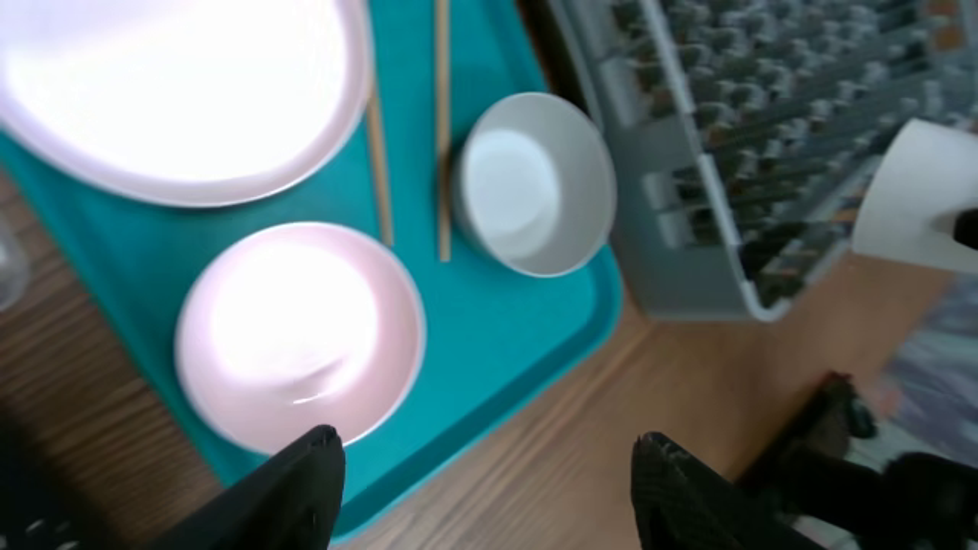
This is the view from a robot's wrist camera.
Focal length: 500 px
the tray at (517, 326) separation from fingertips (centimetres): 27.6
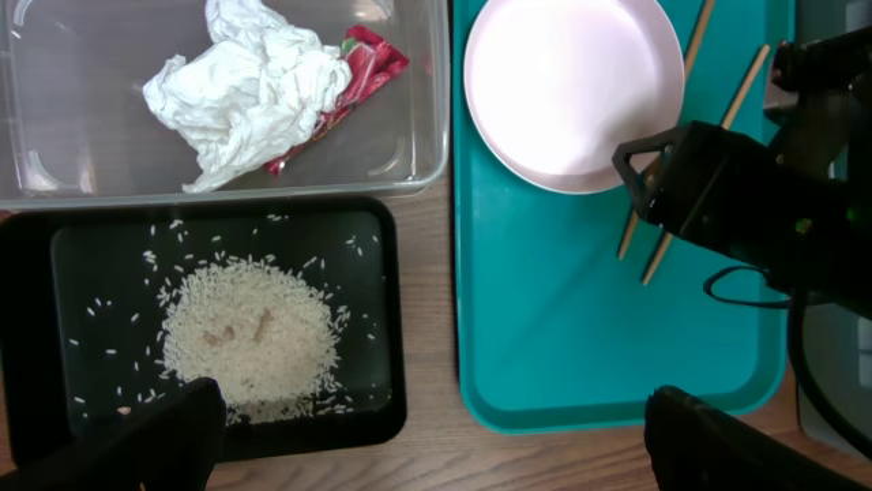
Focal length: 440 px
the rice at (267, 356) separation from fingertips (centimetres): 29.7
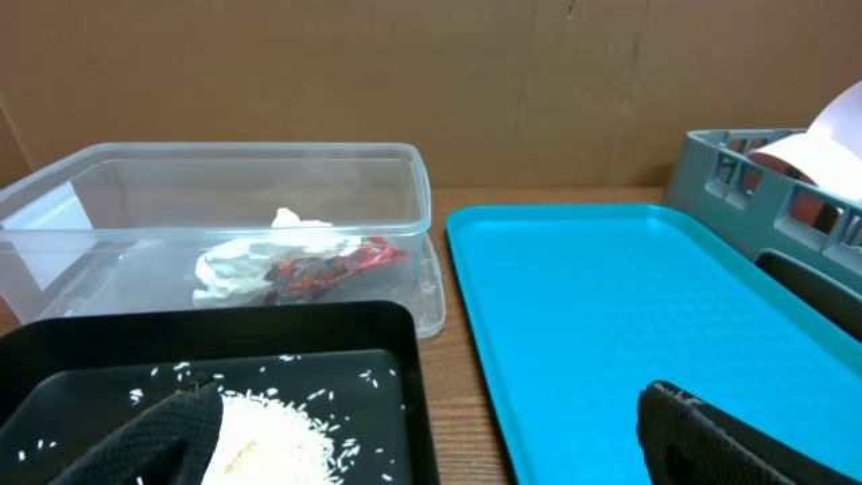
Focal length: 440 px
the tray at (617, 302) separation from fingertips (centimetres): 35.2
